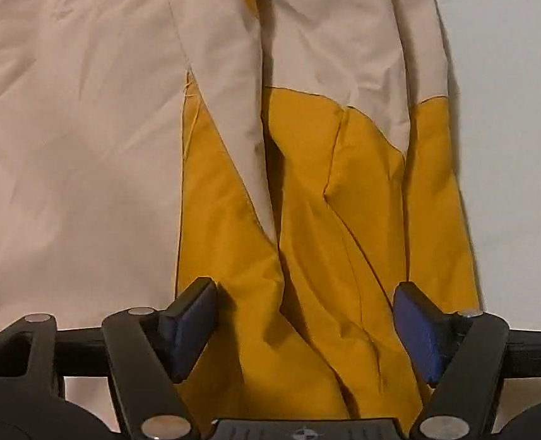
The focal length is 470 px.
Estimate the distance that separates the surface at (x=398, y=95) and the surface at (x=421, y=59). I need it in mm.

38 mm

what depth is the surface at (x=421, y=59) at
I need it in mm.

215 mm

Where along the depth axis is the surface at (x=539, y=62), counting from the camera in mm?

229 mm

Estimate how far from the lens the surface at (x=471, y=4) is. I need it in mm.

262 mm

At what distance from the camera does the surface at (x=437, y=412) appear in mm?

61 mm

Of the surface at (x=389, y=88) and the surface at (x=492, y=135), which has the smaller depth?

the surface at (x=389, y=88)

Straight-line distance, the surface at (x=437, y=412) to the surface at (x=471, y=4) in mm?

281 mm

